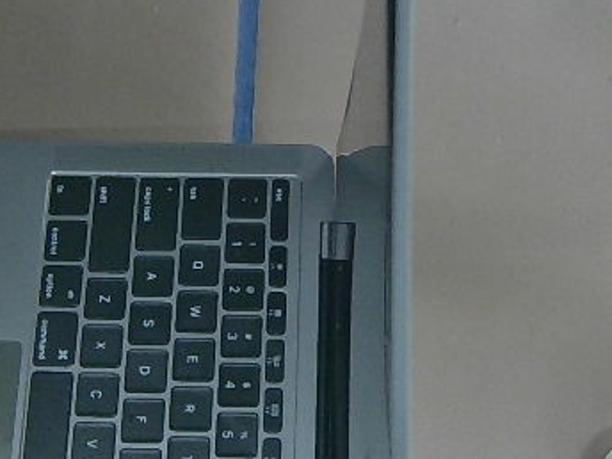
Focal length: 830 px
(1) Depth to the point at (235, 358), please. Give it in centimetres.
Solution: approx. 38 centimetres
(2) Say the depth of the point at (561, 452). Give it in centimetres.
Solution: approx. 41 centimetres
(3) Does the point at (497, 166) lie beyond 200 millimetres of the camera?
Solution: yes
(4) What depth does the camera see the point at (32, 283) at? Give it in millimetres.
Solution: approx. 366 millimetres
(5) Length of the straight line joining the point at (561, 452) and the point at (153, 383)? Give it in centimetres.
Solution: approx. 20 centimetres
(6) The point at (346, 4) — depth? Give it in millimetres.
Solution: approx. 420 millimetres
